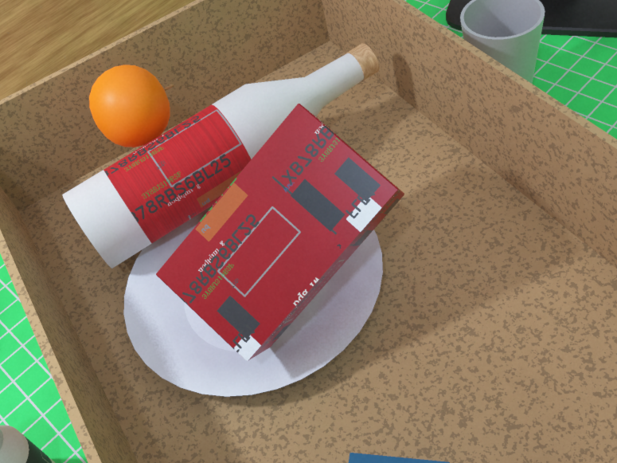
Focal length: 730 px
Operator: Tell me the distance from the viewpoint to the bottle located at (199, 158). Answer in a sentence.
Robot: Measured from the camera, the bottle located at (199, 158) is 614 mm away.
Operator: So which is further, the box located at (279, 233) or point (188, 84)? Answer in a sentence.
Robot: Comparing point (188, 84) and the box located at (279, 233), the more distant object is point (188, 84).
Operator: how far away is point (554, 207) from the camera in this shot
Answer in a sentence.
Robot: Point (554, 207) sits 605 mm from the camera.
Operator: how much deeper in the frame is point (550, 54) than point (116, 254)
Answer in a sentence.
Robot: In this image, point (550, 54) is behind point (116, 254) by roughly 137 mm.
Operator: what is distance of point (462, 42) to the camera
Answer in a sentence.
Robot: Along the camera's viewing axis, point (462, 42) is 600 mm out.
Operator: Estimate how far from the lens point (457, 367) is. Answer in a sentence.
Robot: From the viewpoint of this photo, point (457, 367) is 545 mm away.
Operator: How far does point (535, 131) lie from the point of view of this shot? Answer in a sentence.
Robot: As far as I can tell, point (535, 131) is 570 mm from the camera.
